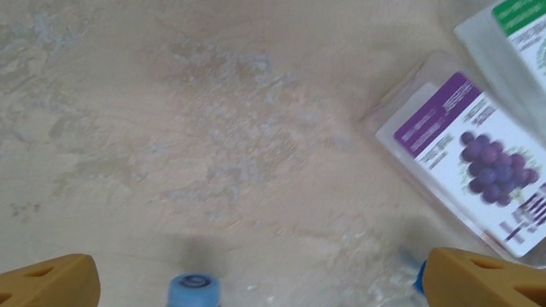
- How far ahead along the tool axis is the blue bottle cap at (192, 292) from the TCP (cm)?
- 7.3cm
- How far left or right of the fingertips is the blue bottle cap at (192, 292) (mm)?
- left by 37mm
